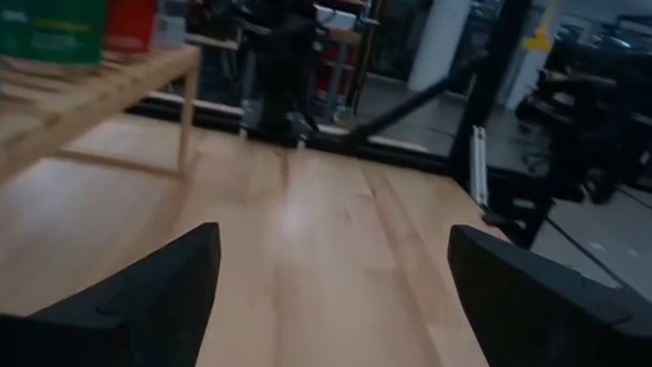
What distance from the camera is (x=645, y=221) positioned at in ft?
13.201

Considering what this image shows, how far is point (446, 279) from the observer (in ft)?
1.511

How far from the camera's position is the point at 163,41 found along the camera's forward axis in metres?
0.407

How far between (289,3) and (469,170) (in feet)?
1.459

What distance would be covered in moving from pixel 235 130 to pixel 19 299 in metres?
0.497

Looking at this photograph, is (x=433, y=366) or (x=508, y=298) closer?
(x=508, y=298)

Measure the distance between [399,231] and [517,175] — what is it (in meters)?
0.446

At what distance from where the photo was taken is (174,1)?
1.308 ft

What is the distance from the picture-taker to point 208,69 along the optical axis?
3.563 meters

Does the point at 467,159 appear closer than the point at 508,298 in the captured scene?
No

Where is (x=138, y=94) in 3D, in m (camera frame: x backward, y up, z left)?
(-0.286, 0.064, 0.136)

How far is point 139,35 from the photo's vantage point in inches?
12.34

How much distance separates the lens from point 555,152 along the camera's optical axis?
2.791ft

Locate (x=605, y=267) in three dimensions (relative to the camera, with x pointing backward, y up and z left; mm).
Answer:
(-2817, -568, -1888)

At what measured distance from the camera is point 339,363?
1.022ft

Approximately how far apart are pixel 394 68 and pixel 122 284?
512.5 centimetres

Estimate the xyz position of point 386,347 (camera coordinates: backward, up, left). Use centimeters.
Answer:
(-33.9, -13.6, -4.9)

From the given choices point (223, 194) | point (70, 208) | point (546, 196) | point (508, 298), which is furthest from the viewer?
point (546, 196)

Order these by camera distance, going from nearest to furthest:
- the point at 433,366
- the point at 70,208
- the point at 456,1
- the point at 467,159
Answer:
the point at 433,366
the point at 70,208
the point at 467,159
the point at 456,1

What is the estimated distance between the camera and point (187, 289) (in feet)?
0.261

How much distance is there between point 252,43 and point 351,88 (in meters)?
4.405

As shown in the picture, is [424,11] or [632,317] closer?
[632,317]
